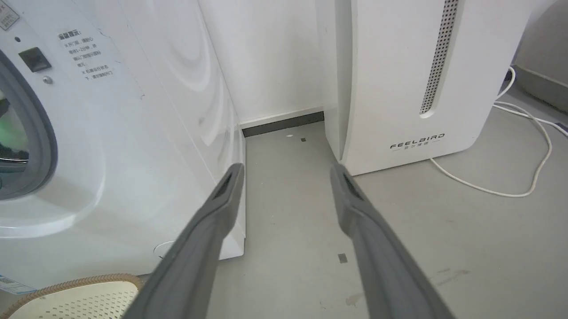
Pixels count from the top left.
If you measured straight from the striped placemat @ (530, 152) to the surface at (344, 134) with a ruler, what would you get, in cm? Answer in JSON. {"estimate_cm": null}
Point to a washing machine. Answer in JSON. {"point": [132, 132]}
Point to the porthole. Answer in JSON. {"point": [45, 132]}
